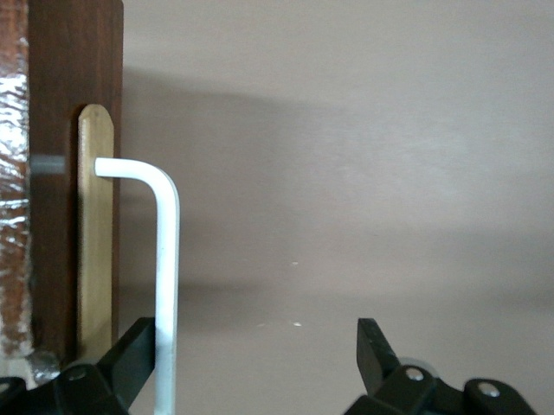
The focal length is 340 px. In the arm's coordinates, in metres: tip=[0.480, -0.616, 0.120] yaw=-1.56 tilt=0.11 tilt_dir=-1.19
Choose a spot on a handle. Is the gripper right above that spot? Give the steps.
Handle: at (165, 259)
Where the gripper would land: (252, 275)
Error right in the image ≈ -0.039 m
Error up in the image ≈ 0.044 m
Image right, in the arm's axes = (cos(yaw), sin(yaw)) = (cos(-1.56), sin(-1.56)) = (0.011, -1.000)
Image up, in the arm's axes = (-sin(yaw), cos(yaw)) = (1.000, 0.011)
Move = error right * image right + error up * image up = -0.039 * (0.011, -1.000) + 0.044 * (1.000, 0.011) = (0.044, 0.039) m
Target = tip + move = (0.480, -0.616) + (0.044, 0.039) = (0.524, -0.577) m
Length of the move = sqrt(0.044^2 + 0.039^2) = 0.059 m
Lined up (within 0.02 m)? 0.059 >= 0.02, so no
